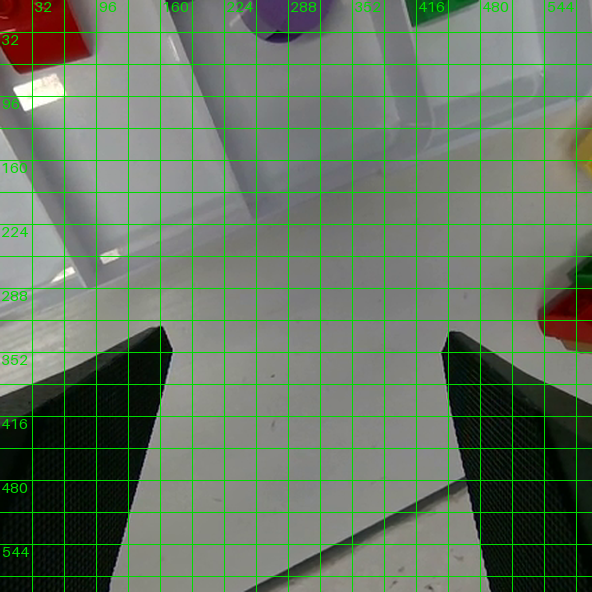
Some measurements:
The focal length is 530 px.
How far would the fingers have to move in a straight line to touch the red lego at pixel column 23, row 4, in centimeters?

18.1

